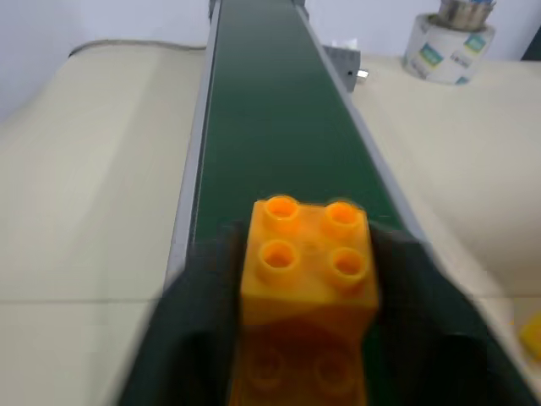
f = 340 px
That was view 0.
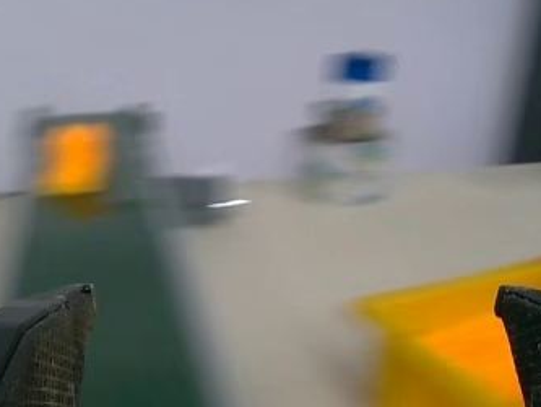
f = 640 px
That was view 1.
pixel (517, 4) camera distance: 83.9 cm
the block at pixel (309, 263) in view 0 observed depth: 8.2 cm
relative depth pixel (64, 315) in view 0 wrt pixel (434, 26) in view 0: -22.3 cm
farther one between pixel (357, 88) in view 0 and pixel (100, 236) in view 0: pixel (357, 88) in view 0
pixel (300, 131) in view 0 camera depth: 17.5 cm
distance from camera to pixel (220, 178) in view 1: 57.8 cm
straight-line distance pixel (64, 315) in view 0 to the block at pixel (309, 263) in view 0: 15.4 cm
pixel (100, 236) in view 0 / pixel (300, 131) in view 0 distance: 14.2 cm
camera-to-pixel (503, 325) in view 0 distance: 18.5 cm
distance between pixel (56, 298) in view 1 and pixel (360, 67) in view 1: 53.8 cm
